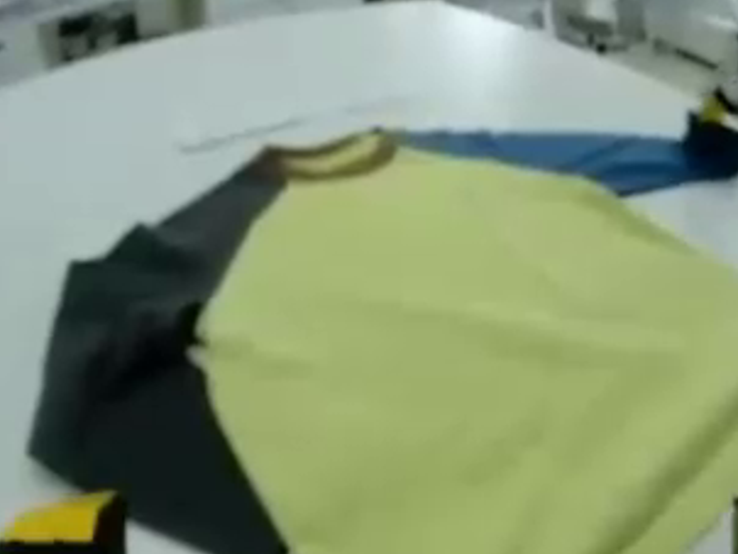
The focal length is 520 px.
**Question:** How far would I have to move to get from the point at (94,6) to the point at (103,35) in a straight line? Use cm.
**Answer:** 238.1

**Question:** What's the length of the vector from the point at (167,320) to the point at (250,267)? Use cm.
**Answer:** 7.4

**Question:** Estimate how far the point at (358,50) lies from the point at (443,460) in the physical scene. Use cm.
**Answer:** 71.4

**Question:** Can you tell how far the point at (94,6) is from the camera? Use cm.
**Answer:** 177.4

